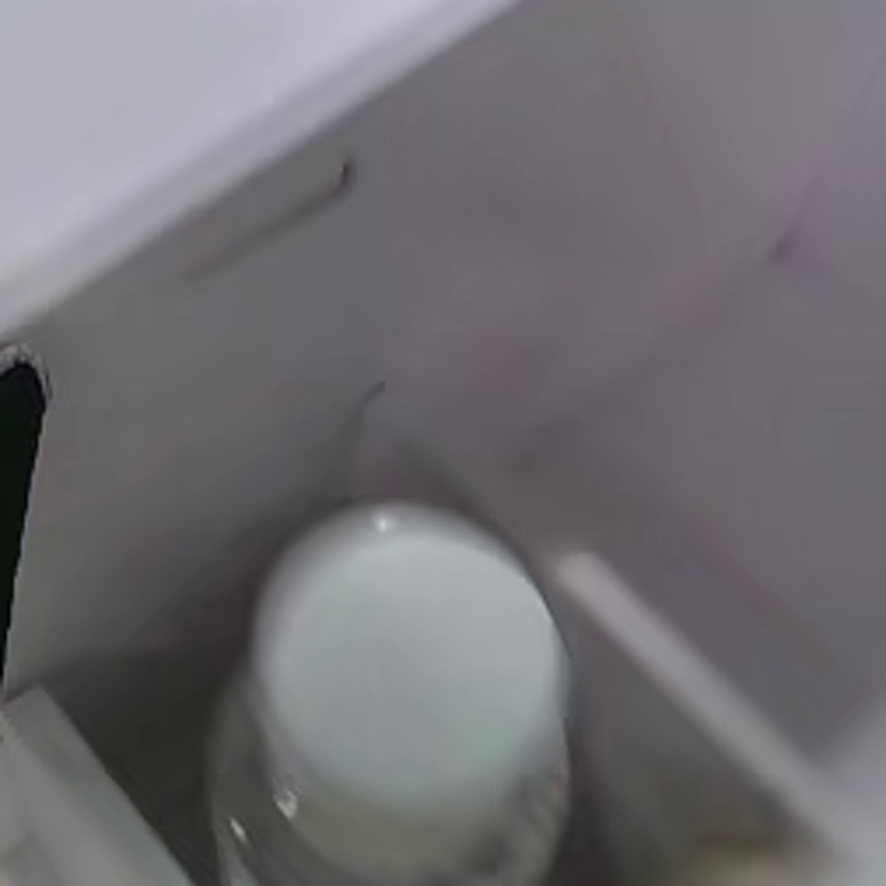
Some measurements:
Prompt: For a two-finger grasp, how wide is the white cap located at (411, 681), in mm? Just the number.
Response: 24

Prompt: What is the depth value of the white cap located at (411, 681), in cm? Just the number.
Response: 10.5

